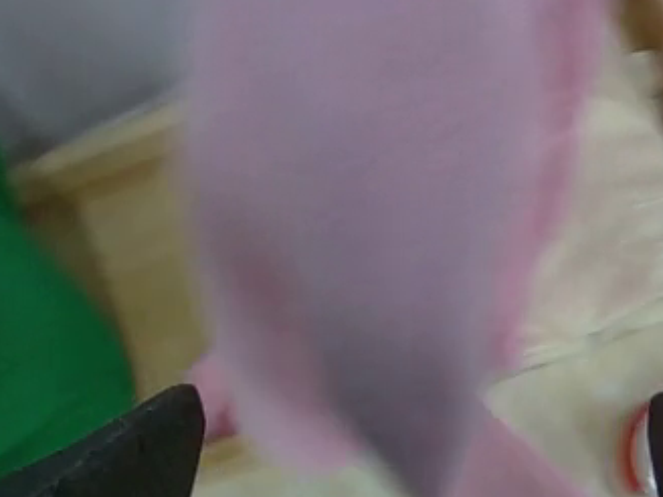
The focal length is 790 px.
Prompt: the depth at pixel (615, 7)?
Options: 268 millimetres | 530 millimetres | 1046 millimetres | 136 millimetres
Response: 530 millimetres

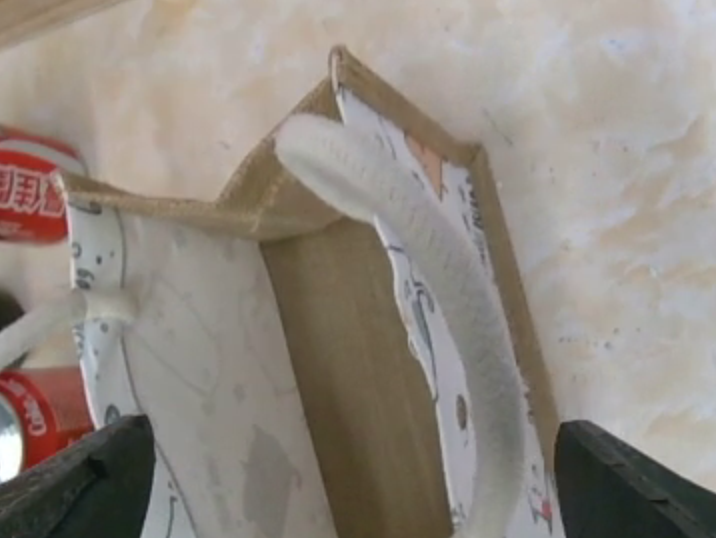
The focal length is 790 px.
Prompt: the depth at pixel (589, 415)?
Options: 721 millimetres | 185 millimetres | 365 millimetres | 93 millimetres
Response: 365 millimetres

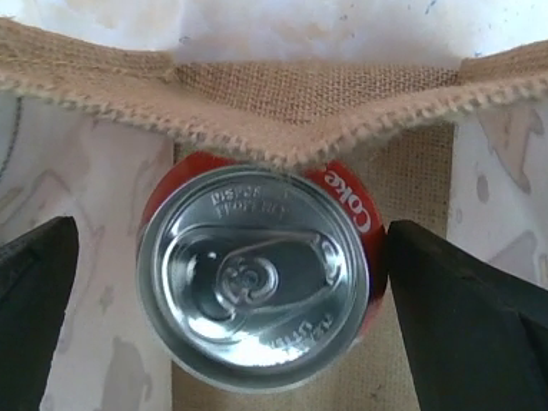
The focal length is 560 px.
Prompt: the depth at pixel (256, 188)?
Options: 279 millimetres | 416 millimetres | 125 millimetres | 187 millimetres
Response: 125 millimetres

